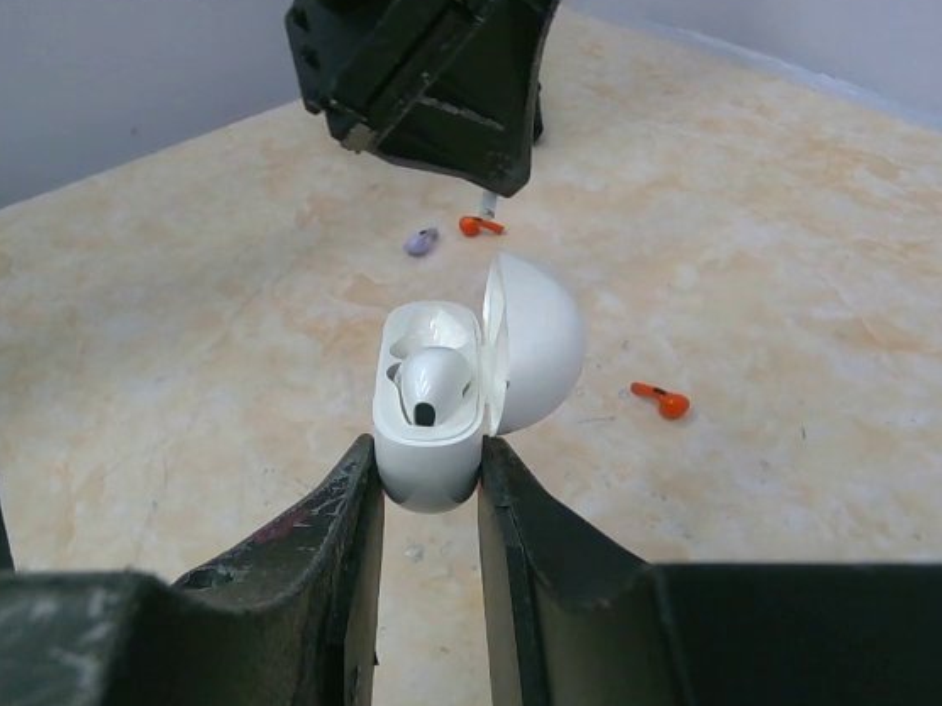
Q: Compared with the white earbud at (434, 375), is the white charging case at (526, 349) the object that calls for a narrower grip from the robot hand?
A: no
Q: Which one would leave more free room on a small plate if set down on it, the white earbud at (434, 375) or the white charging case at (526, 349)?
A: the white earbud
